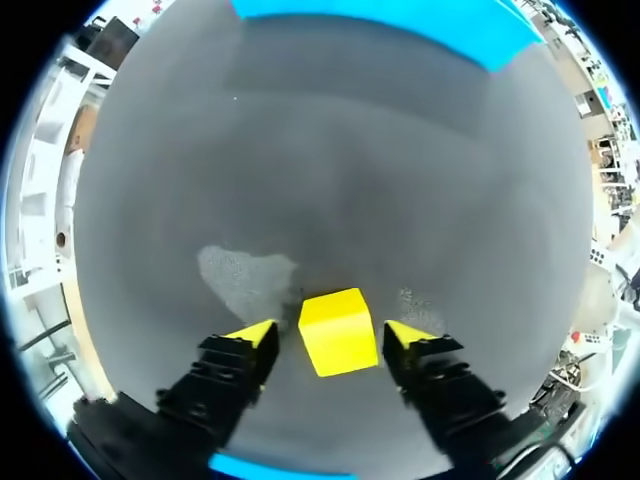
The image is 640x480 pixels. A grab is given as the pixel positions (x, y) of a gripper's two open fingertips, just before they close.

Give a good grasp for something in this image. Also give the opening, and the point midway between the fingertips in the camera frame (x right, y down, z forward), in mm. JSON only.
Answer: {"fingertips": [[291, 333], [385, 310]], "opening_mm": 53, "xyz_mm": [4, 42, 106]}

